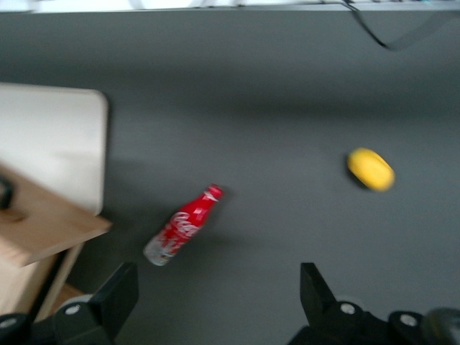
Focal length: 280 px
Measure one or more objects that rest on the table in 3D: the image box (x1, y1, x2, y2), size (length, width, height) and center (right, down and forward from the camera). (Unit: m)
- yellow lemon: [347, 148, 395, 192], [0.088, 0.050, 0.048], [0.251, -0.005, 0.498] m

